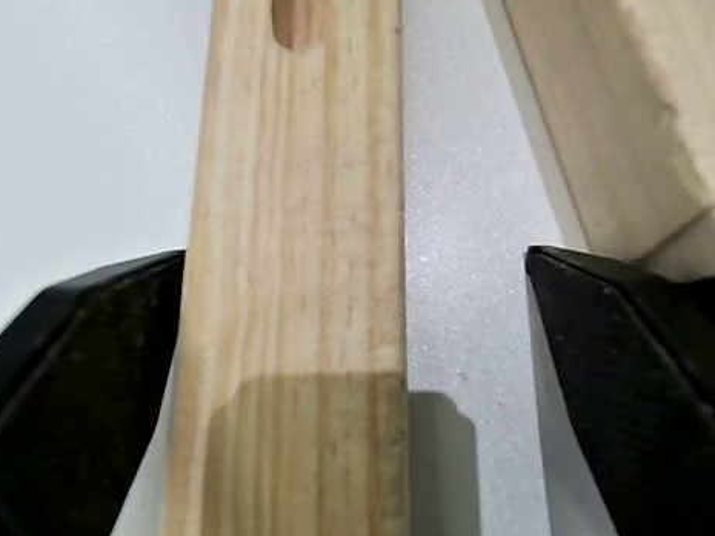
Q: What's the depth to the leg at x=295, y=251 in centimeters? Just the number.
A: 8.1
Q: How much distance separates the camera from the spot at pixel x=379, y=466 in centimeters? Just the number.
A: 7.1
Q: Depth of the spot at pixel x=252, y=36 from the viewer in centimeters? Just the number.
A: 9.1
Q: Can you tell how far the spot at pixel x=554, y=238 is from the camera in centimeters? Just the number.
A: 10.5
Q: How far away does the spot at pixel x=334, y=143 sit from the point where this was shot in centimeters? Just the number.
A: 8.3
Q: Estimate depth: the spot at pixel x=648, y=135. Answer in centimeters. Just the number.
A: 7.2
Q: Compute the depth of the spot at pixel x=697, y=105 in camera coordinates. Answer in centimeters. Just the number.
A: 6.5
